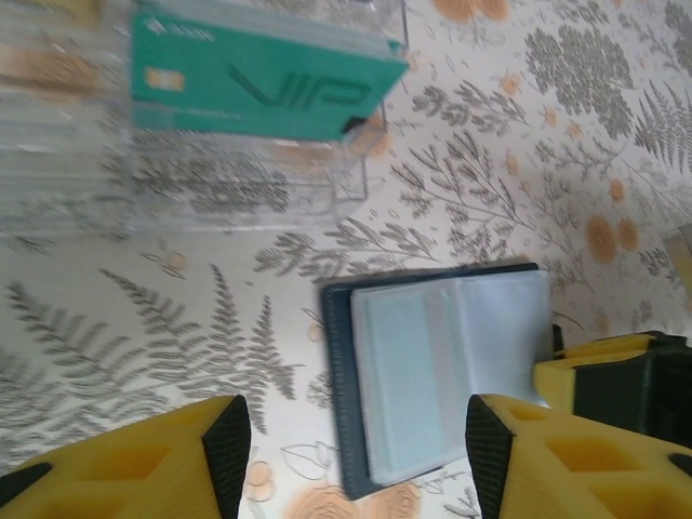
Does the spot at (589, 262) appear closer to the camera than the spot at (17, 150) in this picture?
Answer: No
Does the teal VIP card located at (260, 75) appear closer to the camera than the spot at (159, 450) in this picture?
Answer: No
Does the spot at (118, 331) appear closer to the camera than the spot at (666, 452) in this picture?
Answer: No
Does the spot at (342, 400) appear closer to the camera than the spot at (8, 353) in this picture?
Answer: No
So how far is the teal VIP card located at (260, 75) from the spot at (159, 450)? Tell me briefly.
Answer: Straight line: 12.1 cm.
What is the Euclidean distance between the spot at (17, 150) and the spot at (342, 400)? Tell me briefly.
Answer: Around 17.1 cm, point to point.
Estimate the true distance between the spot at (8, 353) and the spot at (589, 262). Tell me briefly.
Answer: Approximately 35.4 cm.
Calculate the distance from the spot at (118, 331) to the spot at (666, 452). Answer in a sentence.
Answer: My estimate is 17.4 cm.
